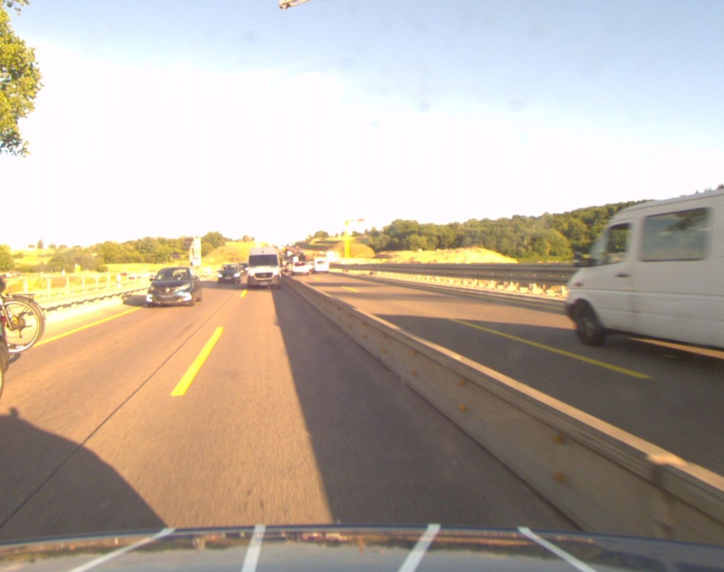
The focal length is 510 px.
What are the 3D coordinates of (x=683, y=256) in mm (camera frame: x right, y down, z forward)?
(3932, -389, 7514)

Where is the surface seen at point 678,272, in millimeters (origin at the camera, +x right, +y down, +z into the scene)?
(3848, -196, 7466)

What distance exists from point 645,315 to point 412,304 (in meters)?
10.2

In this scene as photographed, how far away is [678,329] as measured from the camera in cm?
752

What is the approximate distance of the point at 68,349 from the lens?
9.83 m

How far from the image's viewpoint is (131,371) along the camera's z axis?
7886 mm

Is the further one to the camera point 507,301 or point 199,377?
point 507,301

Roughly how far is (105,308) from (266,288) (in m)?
11.9

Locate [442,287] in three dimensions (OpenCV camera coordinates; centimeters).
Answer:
(364, 3, 2718)

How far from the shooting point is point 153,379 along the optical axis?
7.28 meters

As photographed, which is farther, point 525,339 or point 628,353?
point 525,339

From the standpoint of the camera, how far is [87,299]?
18.0 meters

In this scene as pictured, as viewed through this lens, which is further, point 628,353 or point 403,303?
point 403,303

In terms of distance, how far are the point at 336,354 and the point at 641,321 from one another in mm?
4535

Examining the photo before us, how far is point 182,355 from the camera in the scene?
908 cm

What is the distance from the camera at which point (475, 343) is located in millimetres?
10370

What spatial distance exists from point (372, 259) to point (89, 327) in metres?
42.1

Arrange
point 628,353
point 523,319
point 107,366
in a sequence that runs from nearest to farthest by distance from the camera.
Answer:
point 107,366 → point 628,353 → point 523,319

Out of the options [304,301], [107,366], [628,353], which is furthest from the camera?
[304,301]

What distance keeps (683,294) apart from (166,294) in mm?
15629

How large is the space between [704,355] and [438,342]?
4.08 metres

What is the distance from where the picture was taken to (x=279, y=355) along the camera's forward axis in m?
9.03

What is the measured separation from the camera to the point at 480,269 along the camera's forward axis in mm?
25399
